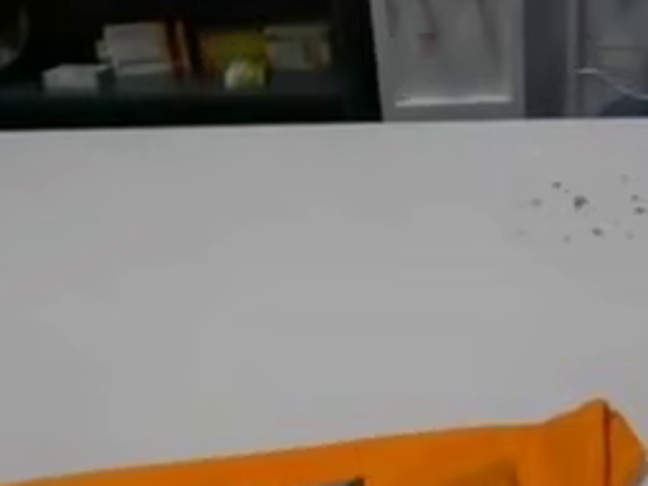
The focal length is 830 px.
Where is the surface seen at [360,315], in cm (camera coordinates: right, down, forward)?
(2.2, 4.0, 46.5)

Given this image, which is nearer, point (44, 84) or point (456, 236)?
point (456, 236)

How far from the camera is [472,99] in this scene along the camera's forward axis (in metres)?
1.702

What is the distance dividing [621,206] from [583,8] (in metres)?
1.514

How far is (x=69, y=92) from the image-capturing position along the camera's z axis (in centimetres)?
198.8

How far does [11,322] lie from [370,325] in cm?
21.0

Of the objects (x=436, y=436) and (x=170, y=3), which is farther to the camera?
(x=170, y=3)

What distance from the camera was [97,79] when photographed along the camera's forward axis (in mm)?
2012

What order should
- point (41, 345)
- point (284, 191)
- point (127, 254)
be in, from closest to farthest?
1. point (41, 345)
2. point (127, 254)
3. point (284, 191)

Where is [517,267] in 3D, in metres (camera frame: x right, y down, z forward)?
(0.116, 0.014, 0.486)

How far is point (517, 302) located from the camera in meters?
0.453

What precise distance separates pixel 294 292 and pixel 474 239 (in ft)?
0.388

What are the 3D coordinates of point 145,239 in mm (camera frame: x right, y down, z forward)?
(-114, -1, 583)

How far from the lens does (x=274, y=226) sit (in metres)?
0.573

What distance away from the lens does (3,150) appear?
76.0cm

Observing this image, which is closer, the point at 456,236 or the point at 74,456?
the point at 74,456

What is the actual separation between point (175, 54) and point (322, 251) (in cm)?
162.6

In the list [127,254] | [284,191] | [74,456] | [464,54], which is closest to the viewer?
[74,456]

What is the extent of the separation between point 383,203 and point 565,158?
14.5 cm

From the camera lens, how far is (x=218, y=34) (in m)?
2.041

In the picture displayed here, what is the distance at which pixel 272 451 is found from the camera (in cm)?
37.8

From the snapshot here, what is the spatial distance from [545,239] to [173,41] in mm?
1680

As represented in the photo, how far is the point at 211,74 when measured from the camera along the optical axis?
6.615 ft
